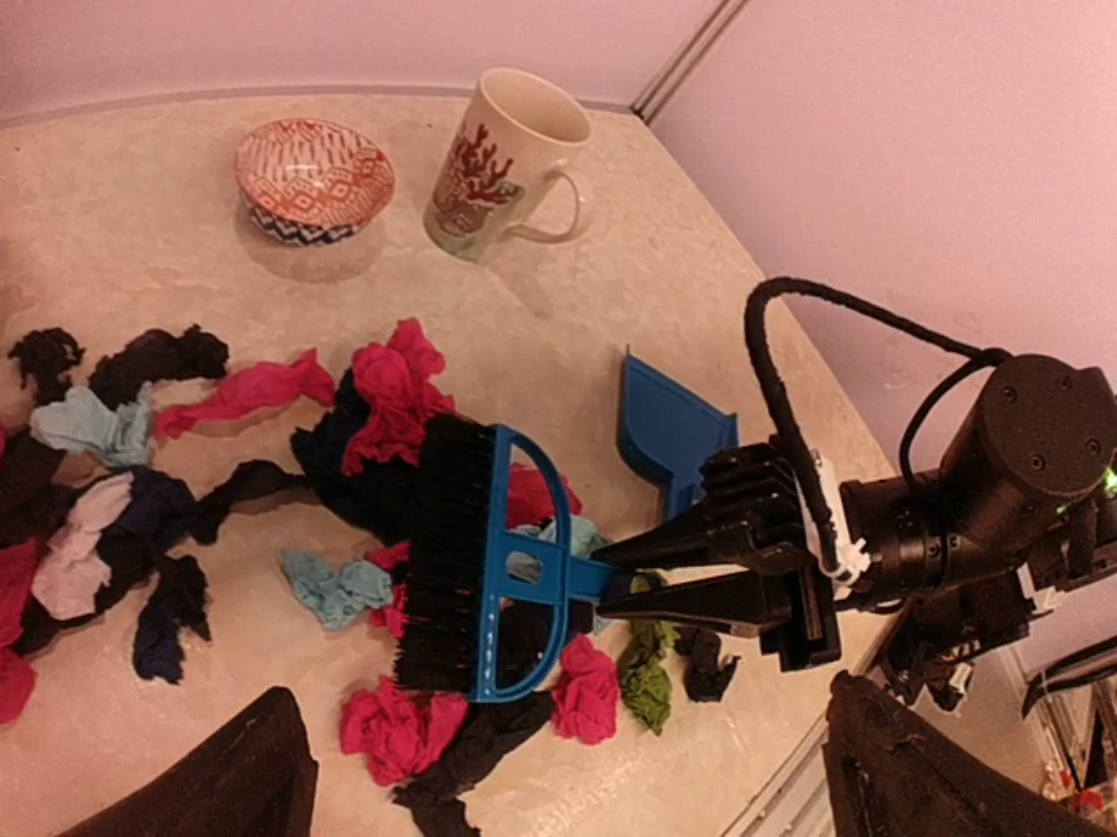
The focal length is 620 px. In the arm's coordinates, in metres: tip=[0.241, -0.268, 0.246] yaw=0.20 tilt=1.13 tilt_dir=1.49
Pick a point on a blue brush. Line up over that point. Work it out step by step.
Blue brush: at (459, 583)
Spot straight below the gripper: (335, 755)
Offset right in the image ≈ 0.017 m
Offset up in the image ≈ 0.061 m
Image right, in the arm's axes = (cos(yaw), sin(yaw)) = (cos(0.20), sin(0.20)) = (0.980, 0.199)
Image up, in the arm's axes = (-sin(yaw), cos(yaw)) = (-0.199, 0.980)
Move = offset right * image right + offset up * image up = 0.017 * (0.980, 0.199) + 0.061 * (-0.199, 0.980) = (0.005, 0.063) m
New position = tip + move = (0.241, -0.268) + (0.005, 0.063) = (0.246, -0.205) m
Length of the move = sqrt(0.005^2 + 0.063^2) = 0.063 m
Lined up to begin with (within 0.02 m)? 0.063 >= 0.02, so no
